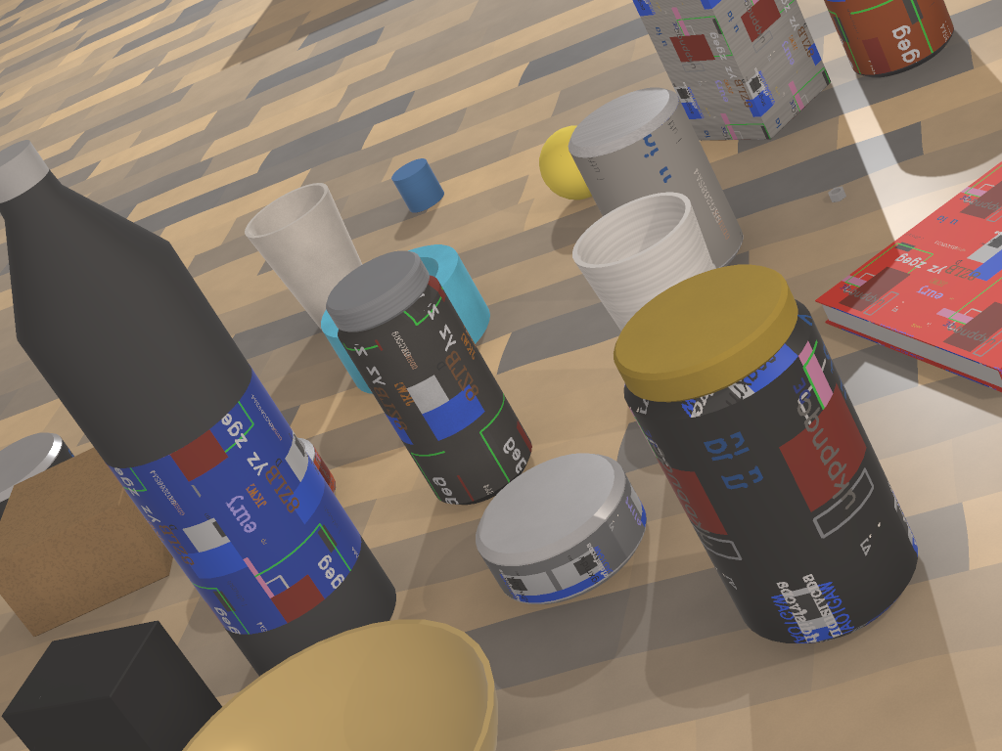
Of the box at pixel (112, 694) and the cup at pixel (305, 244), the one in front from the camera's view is the box.
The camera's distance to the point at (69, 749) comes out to 36 inches.
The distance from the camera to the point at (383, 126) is 65 inches.
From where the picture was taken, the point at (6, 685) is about 43 inches away.
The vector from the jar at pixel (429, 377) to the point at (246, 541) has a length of 5 inches.
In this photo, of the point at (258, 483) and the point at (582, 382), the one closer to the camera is the point at (258, 483).
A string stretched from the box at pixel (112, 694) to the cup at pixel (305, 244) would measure 18 inches.
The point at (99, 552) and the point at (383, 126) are 26 inches apart.
